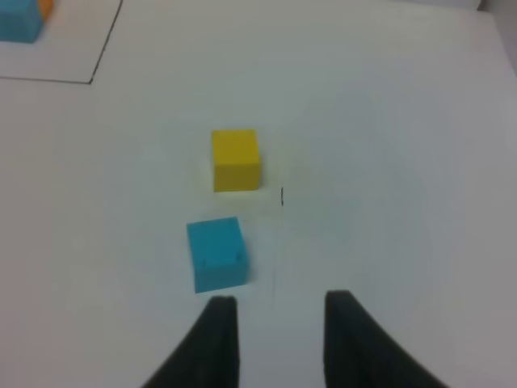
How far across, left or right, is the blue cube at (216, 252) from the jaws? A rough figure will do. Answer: 3 centimeters to the left to line up with the blue cube at (216, 252).
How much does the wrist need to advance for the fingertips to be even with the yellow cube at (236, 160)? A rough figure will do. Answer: 30 centimeters.
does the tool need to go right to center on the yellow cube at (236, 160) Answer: No.
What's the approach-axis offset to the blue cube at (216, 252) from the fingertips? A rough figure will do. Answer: It's 22 centimeters.
